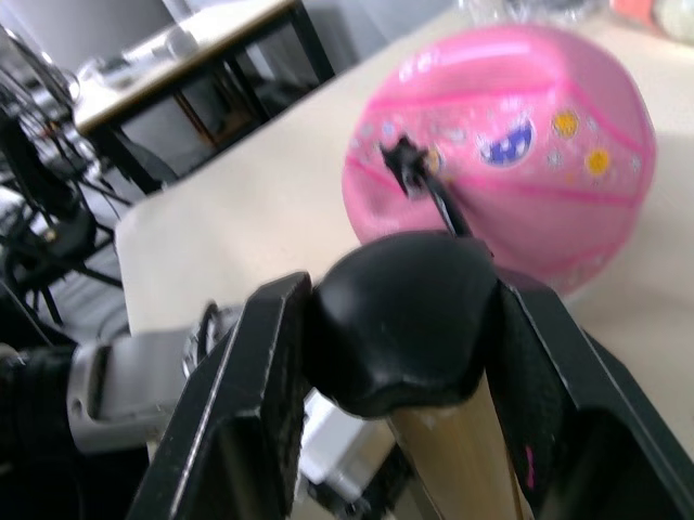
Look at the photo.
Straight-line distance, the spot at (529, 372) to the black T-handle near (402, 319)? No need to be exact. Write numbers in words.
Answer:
Two centimetres.
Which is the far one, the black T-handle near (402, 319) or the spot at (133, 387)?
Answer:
The spot at (133, 387).
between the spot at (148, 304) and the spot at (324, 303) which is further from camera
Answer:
The spot at (148, 304).
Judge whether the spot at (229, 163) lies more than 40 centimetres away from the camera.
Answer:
Yes.
